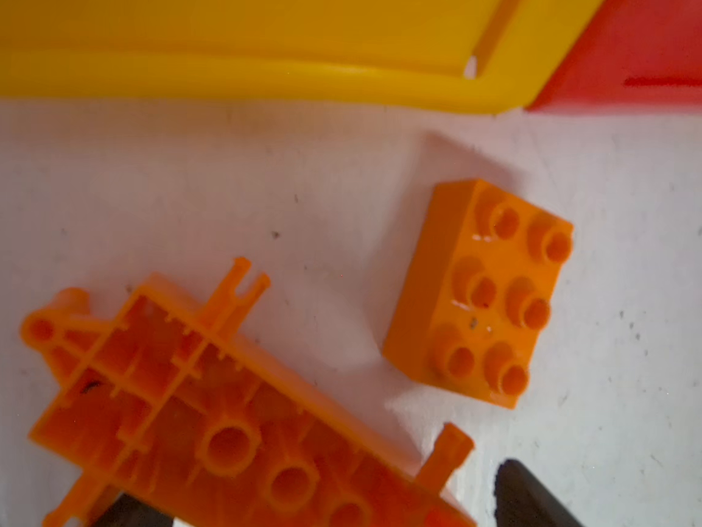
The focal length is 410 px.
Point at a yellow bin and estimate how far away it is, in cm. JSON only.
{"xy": [410, 2], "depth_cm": 6.6}
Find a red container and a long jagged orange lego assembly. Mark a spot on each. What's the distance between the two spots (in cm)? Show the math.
Red container: pixel (698, 35), depth ≈ 8.2 cm
Long jagged orange lego assembly: pixel (187, 423), depth ≈ 7.9 cm
Difference across the image ≈ 12.4 cm
Depth difference = 8.2 - 7.9 = 0.3 cm
Total distance = √(difference across the image² + depth difference²) = √(12.4² + 0.3²) = 12.4 cm
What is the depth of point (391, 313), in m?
0.114
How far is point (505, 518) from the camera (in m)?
0.084
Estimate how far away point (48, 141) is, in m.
0.088
